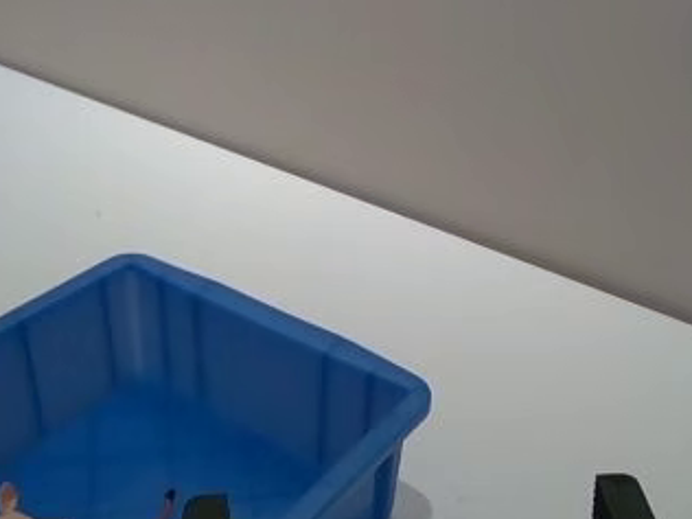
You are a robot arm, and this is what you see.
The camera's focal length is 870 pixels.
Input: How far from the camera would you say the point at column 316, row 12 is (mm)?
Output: 620 mm
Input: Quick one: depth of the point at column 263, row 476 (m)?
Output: 0.399 m
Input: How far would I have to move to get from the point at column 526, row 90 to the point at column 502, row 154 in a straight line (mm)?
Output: 48 mm
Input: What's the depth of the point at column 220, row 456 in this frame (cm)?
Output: 40.8 cm
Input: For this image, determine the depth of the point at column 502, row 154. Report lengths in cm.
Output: 58.0 cm
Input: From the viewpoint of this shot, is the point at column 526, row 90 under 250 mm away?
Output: no
